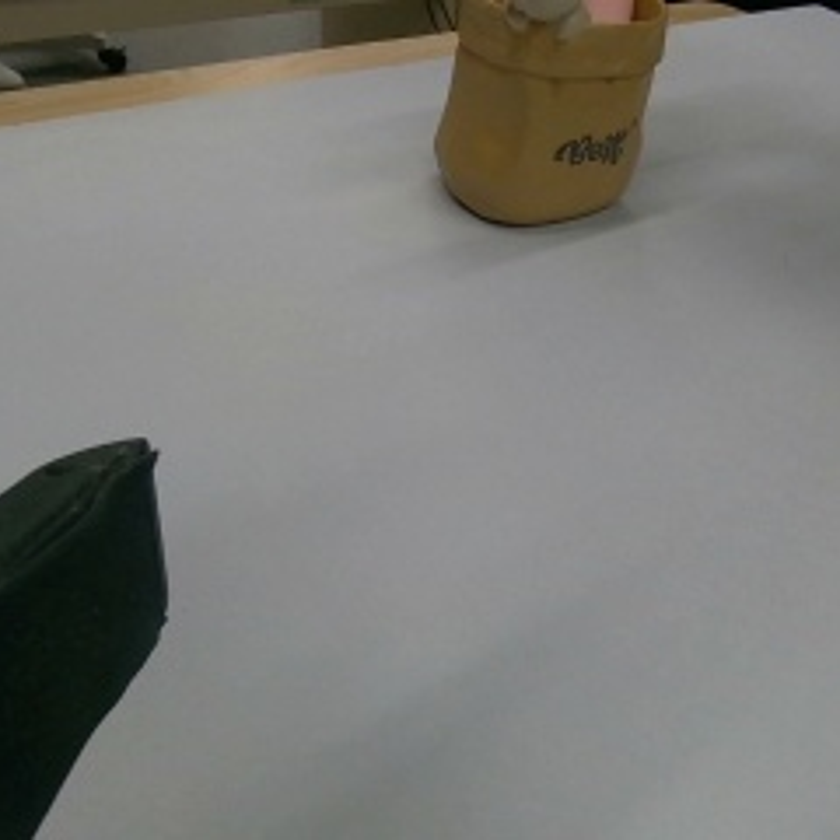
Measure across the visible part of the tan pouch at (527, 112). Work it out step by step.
Actual size ≈ 7.6 cm
Edges: (446, 112), (642, 112)
Apparent size = 642 - 446 = 196 px
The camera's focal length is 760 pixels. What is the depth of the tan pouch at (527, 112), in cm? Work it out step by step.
Distance = focal length · actual size / apparent size = 760 · 7.6 / 196 = 29.5 cm
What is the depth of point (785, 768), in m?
0.156
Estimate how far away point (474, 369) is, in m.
0.242
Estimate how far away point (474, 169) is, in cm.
29.7
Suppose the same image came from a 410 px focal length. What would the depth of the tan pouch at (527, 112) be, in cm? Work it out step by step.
Distance = focal length · actual size / apparent size = 410 · 7.6 / 196 = 15.9 cm
